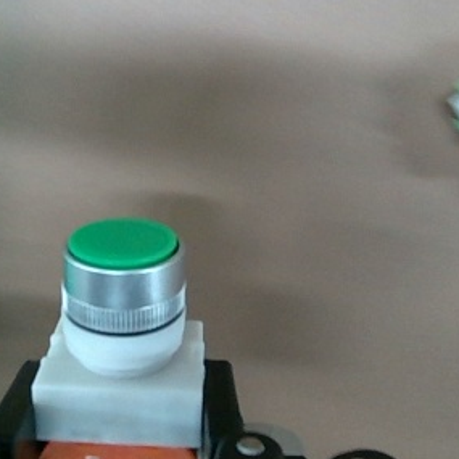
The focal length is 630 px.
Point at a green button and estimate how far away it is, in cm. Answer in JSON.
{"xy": [119, 242], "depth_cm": 13.8}
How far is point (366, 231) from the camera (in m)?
0.205
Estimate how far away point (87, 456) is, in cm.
13.8
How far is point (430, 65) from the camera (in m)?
0.190
